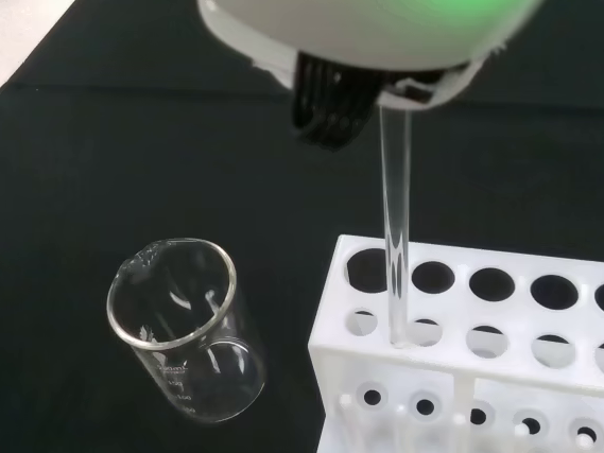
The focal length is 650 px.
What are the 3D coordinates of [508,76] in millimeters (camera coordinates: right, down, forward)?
(178, -129, 559)

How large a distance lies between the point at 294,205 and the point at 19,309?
21.3 centimetres

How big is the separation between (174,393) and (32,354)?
0.140 m

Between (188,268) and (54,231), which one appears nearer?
(188,268)

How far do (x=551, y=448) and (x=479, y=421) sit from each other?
0.039 metres

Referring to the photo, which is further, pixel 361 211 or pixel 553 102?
pixel 553 102

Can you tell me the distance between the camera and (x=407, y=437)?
0.324 m

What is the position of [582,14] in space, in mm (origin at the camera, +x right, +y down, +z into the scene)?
(258, -196, 601)

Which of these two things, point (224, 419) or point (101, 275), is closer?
point (224, 419)

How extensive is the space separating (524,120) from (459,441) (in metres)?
0.302

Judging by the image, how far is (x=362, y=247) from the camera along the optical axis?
349 millimetres

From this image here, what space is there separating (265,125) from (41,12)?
6.562 ft

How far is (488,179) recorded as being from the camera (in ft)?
1.596

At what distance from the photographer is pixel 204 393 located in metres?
0.362

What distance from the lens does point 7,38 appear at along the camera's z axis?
7.110 feet

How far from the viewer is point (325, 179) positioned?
1.678 feet

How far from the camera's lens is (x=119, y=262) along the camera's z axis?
48.6 cm

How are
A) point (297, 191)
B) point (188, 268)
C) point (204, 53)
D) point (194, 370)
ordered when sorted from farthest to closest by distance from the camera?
1. point (204, 53)
2. point (297, 191)
3. point (188, 268)
4. point (194, 370)

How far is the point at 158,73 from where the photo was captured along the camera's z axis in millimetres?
638

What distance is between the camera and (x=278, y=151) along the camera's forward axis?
0.541 m

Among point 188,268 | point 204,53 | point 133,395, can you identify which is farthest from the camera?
point 204,53

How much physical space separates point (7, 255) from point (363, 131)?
299 millimetres

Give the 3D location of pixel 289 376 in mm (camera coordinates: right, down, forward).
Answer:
(-8, 94, 405)
